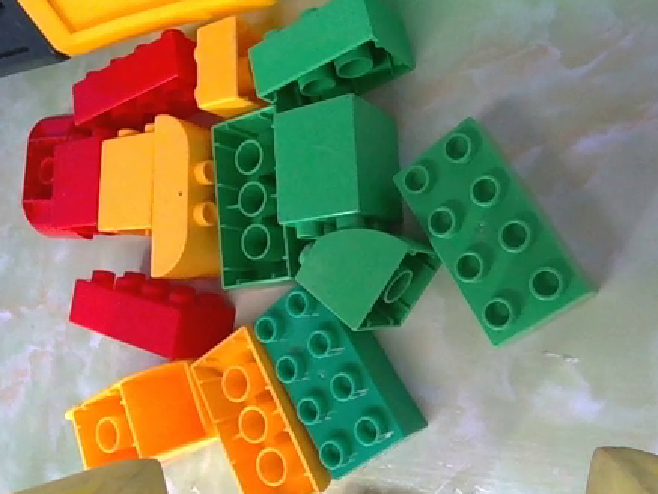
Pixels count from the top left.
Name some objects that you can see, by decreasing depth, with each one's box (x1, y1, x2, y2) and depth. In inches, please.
red toy block: [21, 116, 111, 239]; 10.1 in
orange toy block: [98, 130, 155, 235]; 9.3 in
red toy block: [74, 29, 220, 131]; 9.1 in
red toy block: [69, 270, 235, 361]; 8.6 in
orange toy block: [148, 116, 220, 279]; 8.6 in
green toy block: [212, 107, 304, 289]; 8.6 in
orange toy block: [66, 361, 215, 470]; 8.4 in
orange toy block: [194, 17, 265, 119]; 8.4 in
green toy block: [254, 286, 426, 479]; 7.6 in
green toy block: [274, 95, 402, 239]; 7.3 in
green toy block: [295, 229, 440, 331]; 7.0 in
green toy block: [394, 119, 593, 346]; 6.8 in

